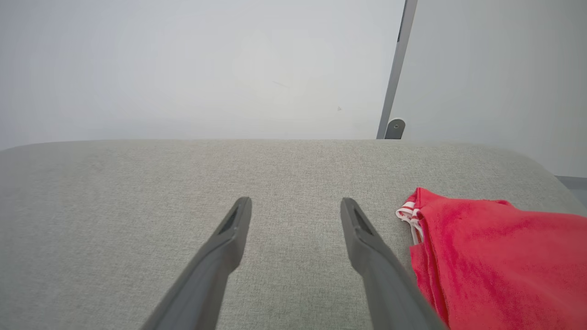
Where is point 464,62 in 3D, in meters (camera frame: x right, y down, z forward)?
(0.372, -0.220, 0.474)

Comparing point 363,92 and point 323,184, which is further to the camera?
point 363,92

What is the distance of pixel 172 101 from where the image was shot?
56.0 centimetres

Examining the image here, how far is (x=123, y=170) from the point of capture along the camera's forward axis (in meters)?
0.344

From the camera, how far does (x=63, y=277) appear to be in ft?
0.716

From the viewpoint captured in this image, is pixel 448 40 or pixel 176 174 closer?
pixel 176 174

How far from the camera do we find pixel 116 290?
0.676 ft

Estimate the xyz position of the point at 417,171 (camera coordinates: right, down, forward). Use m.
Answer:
(0.170, 0.010, 0.307)

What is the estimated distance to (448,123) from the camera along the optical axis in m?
0.568

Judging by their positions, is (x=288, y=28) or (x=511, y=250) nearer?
(x=511, y=250)

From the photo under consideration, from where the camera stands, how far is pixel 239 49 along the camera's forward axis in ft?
1.555

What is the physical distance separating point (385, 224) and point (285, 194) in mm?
118

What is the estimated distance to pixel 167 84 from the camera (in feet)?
1.752

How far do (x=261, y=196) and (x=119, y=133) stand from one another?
1.928 feet

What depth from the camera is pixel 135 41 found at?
47.4 centimetres

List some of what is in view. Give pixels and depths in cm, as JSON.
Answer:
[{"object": "garment", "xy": [495, 261], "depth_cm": 16.1}, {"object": "grey post", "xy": [394, 82], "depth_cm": 49.9}]

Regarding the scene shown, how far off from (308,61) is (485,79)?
15.81 inches

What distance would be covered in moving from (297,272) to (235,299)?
5.8cm
